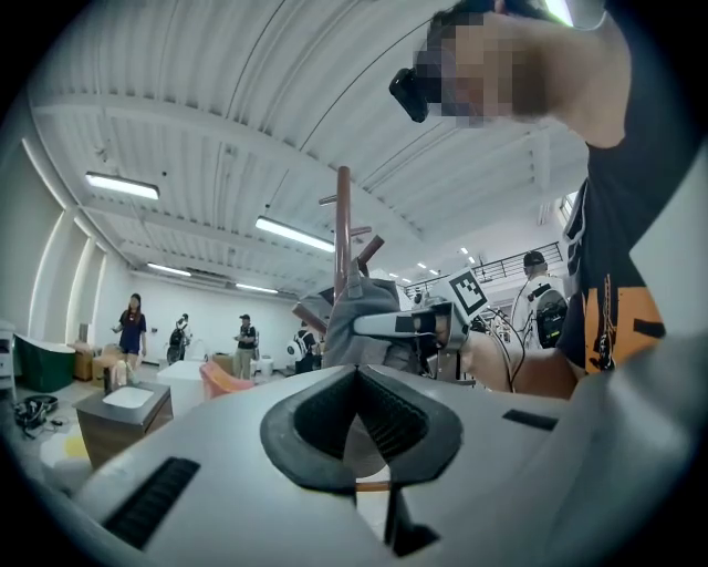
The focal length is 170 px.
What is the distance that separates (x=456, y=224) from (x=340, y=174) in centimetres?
270.7

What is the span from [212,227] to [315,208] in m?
1.942

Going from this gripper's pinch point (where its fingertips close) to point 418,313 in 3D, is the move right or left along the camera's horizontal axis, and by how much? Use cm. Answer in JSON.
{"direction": "right", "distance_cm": 7.0}

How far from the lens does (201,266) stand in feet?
11.256

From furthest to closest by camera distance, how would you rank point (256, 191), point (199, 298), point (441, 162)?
point (199, 298) → point (256, 191) → point (441, 162)

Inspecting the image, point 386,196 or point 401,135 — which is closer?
point 401,135

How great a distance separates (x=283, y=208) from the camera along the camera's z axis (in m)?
2.166

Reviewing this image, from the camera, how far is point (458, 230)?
7.985 feet

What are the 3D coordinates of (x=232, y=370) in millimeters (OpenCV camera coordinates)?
(-3198, 2306, 3531)

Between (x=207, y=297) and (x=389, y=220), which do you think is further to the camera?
(x=207, y=297)

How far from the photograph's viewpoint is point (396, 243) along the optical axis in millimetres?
3145

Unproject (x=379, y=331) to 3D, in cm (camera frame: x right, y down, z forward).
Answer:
(3.1, 6.1, 20.2)

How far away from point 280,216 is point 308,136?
1321mm

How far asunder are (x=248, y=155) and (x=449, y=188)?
2.395m

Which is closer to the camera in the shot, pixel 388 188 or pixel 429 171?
pixel 429 171

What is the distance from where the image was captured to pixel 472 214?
2.201 metres

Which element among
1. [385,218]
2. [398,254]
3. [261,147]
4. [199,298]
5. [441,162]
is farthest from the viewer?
[199,298]

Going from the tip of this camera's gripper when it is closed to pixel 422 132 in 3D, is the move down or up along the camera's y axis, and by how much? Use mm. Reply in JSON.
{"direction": "up", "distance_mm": 1461}

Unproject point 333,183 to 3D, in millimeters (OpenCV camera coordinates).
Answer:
(-240, -1109, 1707)

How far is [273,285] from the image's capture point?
4.649 metres

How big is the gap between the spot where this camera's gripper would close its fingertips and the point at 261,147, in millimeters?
1888

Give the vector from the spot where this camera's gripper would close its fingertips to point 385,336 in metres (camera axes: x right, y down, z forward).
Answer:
(0.030, 0.013, 0.090)

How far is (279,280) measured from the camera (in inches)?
181.20

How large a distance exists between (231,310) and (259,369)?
1952 millimetres

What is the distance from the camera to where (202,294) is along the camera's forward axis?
3900 mm

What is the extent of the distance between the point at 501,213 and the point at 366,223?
209.4 centimetres

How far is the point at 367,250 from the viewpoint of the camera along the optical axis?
0.286 m
